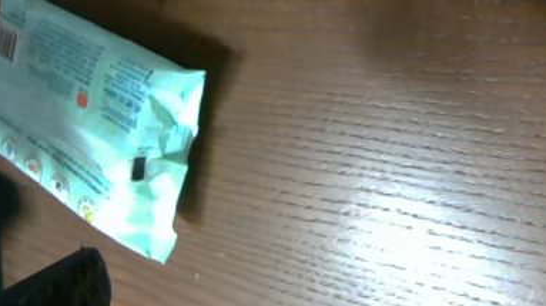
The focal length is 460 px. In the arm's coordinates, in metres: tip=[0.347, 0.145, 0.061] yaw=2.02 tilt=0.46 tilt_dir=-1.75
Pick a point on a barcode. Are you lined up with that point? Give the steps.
Barcode: pixel (6, 36)
Going straight down, the gripper lands at: (411, 187)
Gap right in the picture ≈ -0.181 m
Gap up in the picture ≈ 0.052 m
Picture right, in the arm's axes = (cos(yaw), sin(yaw)) = (cos(2.02), sin(2.02)) = (-0.434, 0.901)
Picture up, in the arm's axes = (-sin(yaw), cos(yaw)) = (-0.901, -0.434)
Move = gap right * picture right + gap up * picture up = -0.181 * (-0.434, 0.901) + 0.052 * (-0.901, -0.434) = (0.032, -0.186) m
New position = tip + move = (0.347, 0.145) + (0.032, -0.186) = (0.379, -0.041) m
Length of the move = sqrt(0.032^2 + (-0.186)^2) = 0.189 m
Lined up (within 0.02 m)? 0.189 >= 0.02, so no
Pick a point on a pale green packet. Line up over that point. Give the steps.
Pale green packet: pixel (91, 103)
Going straight down, the gripper lands at: (411, 187)
Gap right in the picture ≈ -0.122 m
Gap up in the picture ≈ 0.026 m
Picture right, in the arm's axes = (cos(yaw), sin(yaw)) = (cos(2.02), sin(2.02)) = (-0.434, 0.901)
Picture up, in the arm's axes = (-sin(yaw), cos(yaw)) = (-0.901, -0.434)
Move = gap right * picture right + gap up * picture up = -0.122 * (-0.434, 0.901) + 0.026 * (-0.901, -0.434) = (0.030, -0.121) m
New position = tip + move = (0.347, 0.145) + (0.030, -0.121) = (0.377, 0.024) m
Length of the move = sqrt(0.030^2 + (-0.121)^2) = 0.125 m
Lined up before moving (within 0.02 m)? 0.125 >= 0.02, so no
